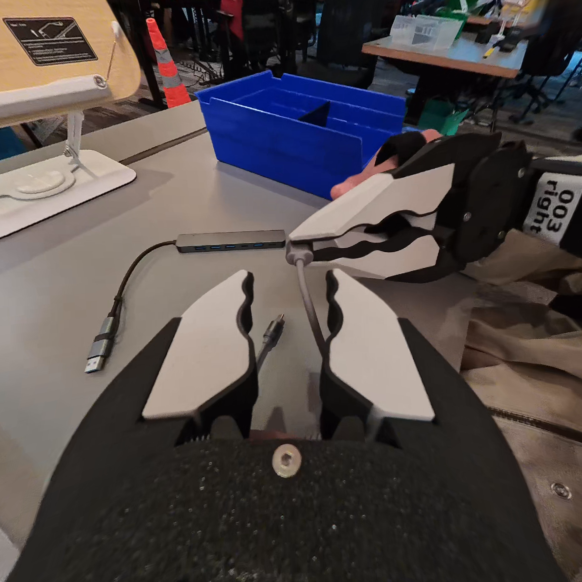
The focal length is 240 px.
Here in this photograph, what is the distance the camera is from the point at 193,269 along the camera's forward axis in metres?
0.29

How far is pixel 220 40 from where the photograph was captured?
7.705 ft

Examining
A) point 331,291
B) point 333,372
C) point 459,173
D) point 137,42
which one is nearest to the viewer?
point 333,372

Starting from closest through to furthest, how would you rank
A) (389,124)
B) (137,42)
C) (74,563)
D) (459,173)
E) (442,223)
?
(74,563) → (459,173) → (442,223) → (389,124) → (137,42)

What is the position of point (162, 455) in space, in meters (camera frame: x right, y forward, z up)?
(-0.028, 0.053, -0.036)

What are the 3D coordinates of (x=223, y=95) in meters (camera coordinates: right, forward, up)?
(-0.116, 0.418, 0.335)

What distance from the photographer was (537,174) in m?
0.15

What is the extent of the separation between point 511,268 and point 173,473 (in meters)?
0.33

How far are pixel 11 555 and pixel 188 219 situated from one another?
1.086 feet

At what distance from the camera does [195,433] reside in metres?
0.06

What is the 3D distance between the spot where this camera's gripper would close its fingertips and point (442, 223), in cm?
11.4

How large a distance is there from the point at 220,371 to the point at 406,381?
0.05 meters

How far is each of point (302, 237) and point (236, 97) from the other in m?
0.46

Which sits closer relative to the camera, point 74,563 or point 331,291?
point 74,563

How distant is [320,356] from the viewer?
9.12 inches

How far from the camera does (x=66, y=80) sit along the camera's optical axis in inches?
10.80

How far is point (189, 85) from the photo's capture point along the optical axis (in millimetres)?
2986

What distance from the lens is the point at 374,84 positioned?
3354 mm

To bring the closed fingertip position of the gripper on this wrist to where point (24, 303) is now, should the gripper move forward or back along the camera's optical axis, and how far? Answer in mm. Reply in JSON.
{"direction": "forward", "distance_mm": 109}

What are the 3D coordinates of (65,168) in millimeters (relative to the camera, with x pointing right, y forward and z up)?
(-376, 408, 205)

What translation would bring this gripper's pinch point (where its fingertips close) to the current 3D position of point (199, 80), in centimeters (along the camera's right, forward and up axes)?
(-115.4, 294.4, 264.8)

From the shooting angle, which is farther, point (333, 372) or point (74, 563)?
point (333, 372)

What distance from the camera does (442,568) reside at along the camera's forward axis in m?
0.04

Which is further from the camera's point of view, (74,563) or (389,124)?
(389,124)

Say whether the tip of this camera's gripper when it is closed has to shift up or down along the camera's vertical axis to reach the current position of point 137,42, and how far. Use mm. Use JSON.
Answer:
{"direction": "up", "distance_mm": 2132}

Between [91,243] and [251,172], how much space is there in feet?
0.90

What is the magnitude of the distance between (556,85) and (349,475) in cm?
581.8
